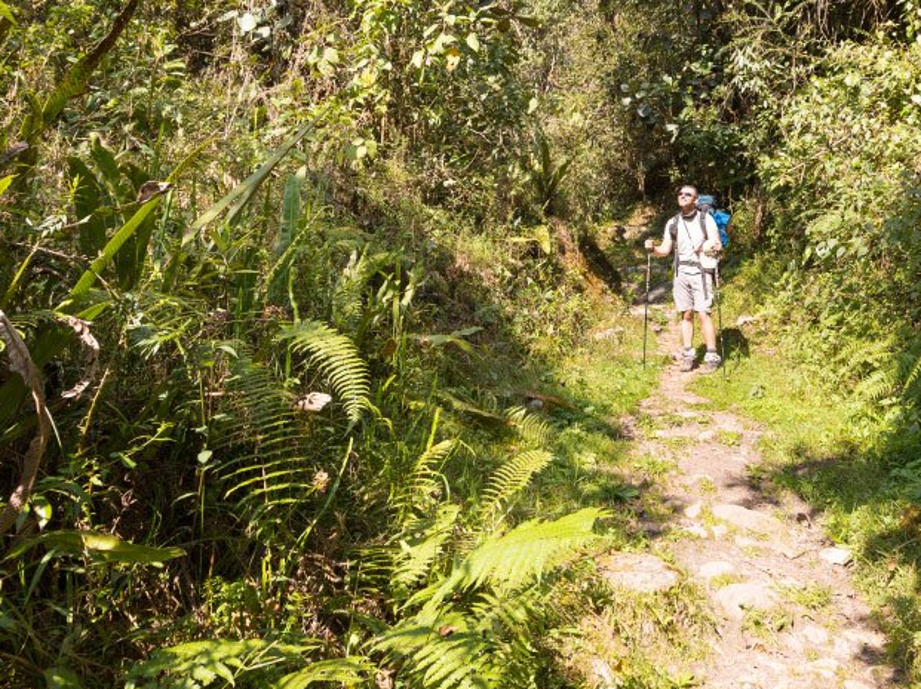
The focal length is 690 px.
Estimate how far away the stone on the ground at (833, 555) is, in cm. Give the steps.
Opposite edges: (819, 553), (850, 558)
Actual size: about 20.9 cm
Apparent size = sqrt((850 - 819)^2 + (558 - 553)^2) = 31 px
Depth = focal length * actual size / apparent size = 690 * 20.9 / 31 = 465.2 cm
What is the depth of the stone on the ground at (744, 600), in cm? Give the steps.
Opposite edges: (715, 605), (772, 590)
Actual size: about 33.6 cm
Apparent size = sqrt((772 - 715)^2 + (605 - 590)^2) = 59 px
Depth = focal length * actual size / apparent size = 690 * 33.6 / 59 = 392.9 cm
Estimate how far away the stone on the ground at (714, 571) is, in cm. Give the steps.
Opposite edges: (698, 573), (734, 565)
Actual size: about 22.6 cm
Apparent size = sqrt((734 - 698)^2 + (573 - 565)^2) = 37 px
Depth = focal length * actual size / apparent size = 690 * 22.6 / 37 = 421.5 cm
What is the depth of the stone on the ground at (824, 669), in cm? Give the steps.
Opposite edges: (807, 662), (837, 674)
Actual size: about 16.4 cm
Apparent size = sqrt((837 - 807)^2 + (674 - 662)^2) = 32 px
Depth = focal length * actual size / apparent size = 690 * 16.4 / 32 = 353.6 cm
